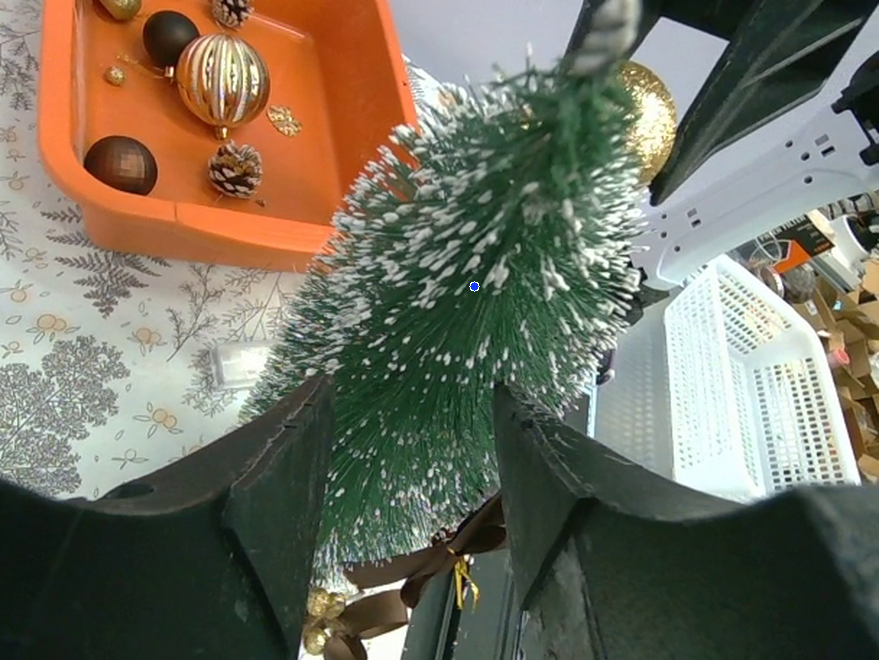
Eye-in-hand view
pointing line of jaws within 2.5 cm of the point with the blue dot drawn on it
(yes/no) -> No.
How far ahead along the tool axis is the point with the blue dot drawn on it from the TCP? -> 0.8 cm.
